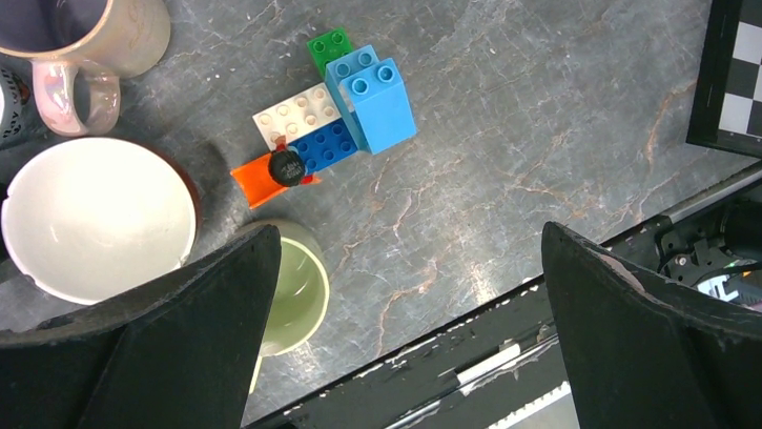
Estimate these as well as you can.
Q1. lateral delta fingertips to the pale green cup @ (297, 312)
(in millimeters)
A1. left 90mm

Q2. How far to go forward till I'm level with the pale green cup @ (297, 312)? (in millimeters)
A2. approx. 65mm

Q3. what's the side-to-side gap from the fingers to the pink-beige mug @ (62, 7)
(in millimeters)
A3. left 263mm

Q4. After a 420mm push forward along its pointing axis, is the end effector still shy of the pink-beige mug @ (62, 7)?
A4. no

